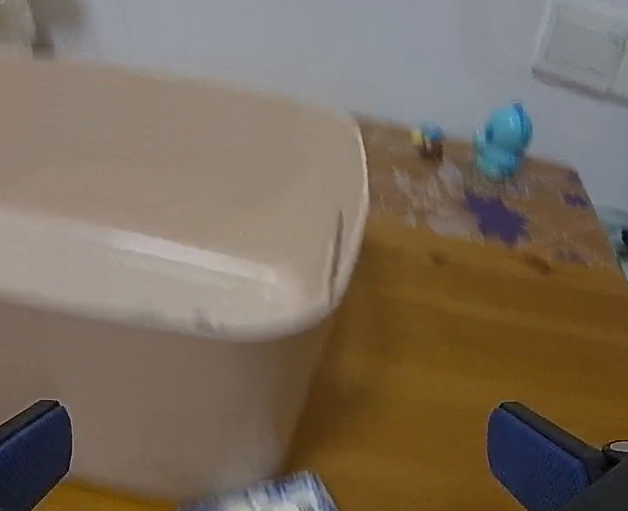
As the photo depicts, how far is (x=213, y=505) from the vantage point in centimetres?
24.7

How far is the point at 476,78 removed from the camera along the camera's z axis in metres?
0.628

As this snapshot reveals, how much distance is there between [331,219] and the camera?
1.138 ft

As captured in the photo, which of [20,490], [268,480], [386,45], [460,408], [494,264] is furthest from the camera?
[386,45]

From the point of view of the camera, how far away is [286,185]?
37.6 cm

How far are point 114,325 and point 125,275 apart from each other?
0.201 metres

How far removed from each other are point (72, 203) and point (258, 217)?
0.404 feet

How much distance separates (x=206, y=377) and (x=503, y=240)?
35.6cm

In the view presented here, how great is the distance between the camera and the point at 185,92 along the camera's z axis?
35.9 centimetres

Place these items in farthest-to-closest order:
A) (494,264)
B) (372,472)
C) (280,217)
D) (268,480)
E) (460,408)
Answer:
(494,264) → (280,217) → (460,408) → (372,472) → (268,480)

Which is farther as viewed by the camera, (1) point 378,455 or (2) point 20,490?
(1) point 378,455

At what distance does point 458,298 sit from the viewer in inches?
16.97

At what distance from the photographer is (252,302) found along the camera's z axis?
15.12 inches

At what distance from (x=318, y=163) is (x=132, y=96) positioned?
0.115 metres

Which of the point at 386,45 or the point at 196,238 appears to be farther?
the point at 386,45

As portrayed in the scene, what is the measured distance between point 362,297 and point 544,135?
0.353m

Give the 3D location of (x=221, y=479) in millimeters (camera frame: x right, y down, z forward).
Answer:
(-36, 88, 244)

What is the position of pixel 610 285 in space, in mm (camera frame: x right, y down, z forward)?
(234, 23, 480)

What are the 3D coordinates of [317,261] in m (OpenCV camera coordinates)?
(0.002, 0.003, 0.368)

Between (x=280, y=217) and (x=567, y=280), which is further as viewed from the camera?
(x=567, y=280)

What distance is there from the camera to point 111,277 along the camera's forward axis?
381mm

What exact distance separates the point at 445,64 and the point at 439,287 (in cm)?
28.6

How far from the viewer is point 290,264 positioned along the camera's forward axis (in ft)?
1.294
